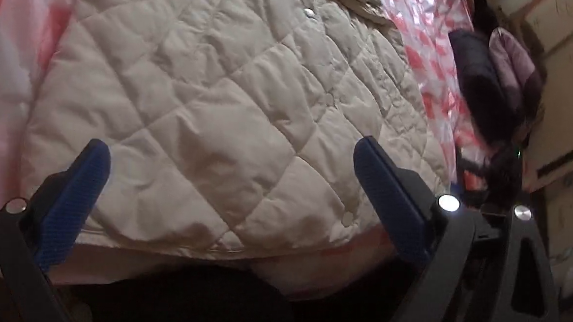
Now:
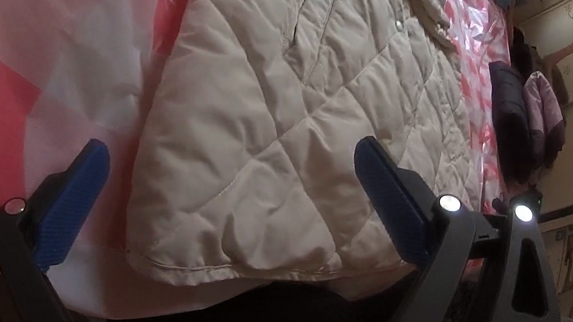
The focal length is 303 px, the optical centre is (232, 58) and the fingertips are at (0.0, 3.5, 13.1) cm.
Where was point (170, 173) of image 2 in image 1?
[38, 152]
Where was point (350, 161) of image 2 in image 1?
[223, 142]
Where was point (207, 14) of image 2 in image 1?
[74, 34]
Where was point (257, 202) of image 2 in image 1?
[124, 180]
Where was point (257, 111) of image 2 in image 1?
[113, 104]
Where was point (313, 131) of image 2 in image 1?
[181, 118]
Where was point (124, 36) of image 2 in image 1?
[6, 58]
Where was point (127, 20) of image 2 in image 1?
[8, 47]
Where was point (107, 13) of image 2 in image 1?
out of view
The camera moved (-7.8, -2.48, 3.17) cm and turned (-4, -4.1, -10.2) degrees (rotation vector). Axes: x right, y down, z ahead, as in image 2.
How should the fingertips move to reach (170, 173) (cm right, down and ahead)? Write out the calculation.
Same point in image 1: (38, 152)
Lens distortion: too large to triangulate
Estimated depth ≈ 12.2 cm
Right of the camera ≈ -2.7 cm
Down from the camera ≈ 5.0 cm
Offset = (right, down, depth) − fingertips = (-2.7, 5.0, 12.2) − (0.0, 3.5, 13.1) = (-2.7, 1.5, -0.9) cm
Would closing now pinch that exact spot? maybe
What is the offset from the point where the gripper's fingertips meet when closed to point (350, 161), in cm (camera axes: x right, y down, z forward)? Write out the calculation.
Same point in image 1: (223, 142)
Lens distortion: too large to triangulate
Estimated depth ≈ 18.8 cm
Right of the camera ≈ 8.1 cm
Down from the camera ≈ 7.0 cm
Offset = (right, down, depth) − fingertips = (8.1, 7.0, 18.8) − (0.0, 3.5, 13.1) = (8.1, 3.5, 5.7) cm
Would closing now pinch that exact spot? no
